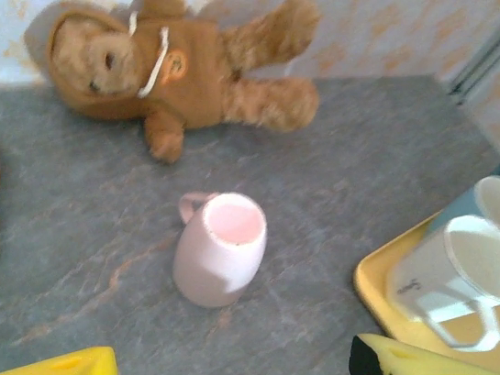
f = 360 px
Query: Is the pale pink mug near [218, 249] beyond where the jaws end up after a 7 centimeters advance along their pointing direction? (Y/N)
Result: Y
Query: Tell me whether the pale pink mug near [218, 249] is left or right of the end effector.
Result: left
